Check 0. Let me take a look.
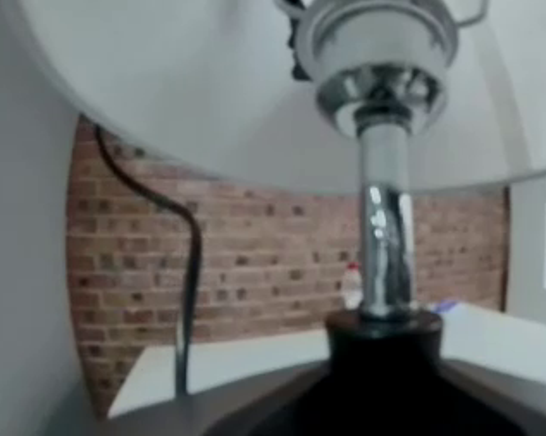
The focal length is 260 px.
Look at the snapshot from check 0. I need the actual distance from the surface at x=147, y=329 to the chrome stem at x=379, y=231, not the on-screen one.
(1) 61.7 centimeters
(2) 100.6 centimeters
(2)
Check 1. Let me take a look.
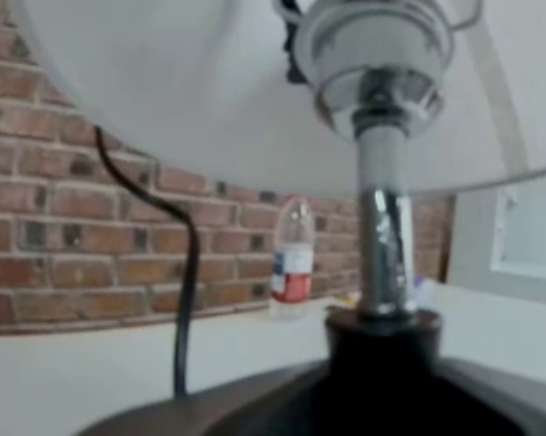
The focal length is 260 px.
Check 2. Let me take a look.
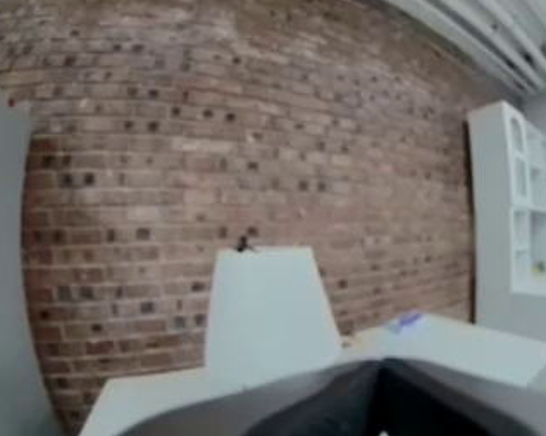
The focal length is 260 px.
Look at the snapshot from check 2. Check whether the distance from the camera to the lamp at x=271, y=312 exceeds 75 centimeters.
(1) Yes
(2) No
(2)
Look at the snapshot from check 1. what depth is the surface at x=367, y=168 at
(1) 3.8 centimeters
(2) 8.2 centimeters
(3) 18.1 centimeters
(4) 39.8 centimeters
(2)
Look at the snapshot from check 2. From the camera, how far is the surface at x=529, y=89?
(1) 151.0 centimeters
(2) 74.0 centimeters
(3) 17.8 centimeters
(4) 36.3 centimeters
(1)
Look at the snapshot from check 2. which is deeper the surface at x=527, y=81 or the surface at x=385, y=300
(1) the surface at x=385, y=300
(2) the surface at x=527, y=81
(2)
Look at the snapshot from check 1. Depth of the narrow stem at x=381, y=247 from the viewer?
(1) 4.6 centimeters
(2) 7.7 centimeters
(2)
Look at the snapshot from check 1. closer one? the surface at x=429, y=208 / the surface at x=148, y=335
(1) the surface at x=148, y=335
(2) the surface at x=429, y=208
(1)
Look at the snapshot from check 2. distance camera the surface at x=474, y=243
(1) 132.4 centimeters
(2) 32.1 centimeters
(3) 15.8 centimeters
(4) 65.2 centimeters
(1)
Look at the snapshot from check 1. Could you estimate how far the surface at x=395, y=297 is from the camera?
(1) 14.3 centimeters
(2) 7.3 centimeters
(2)
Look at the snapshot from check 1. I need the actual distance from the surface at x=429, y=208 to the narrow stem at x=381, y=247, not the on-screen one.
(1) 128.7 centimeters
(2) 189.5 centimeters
(1)
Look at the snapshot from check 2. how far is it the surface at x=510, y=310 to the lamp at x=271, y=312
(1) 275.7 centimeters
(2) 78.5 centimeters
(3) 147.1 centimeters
(3)
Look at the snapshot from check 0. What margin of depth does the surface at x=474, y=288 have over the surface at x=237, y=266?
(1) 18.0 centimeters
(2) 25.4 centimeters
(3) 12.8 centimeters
(1)
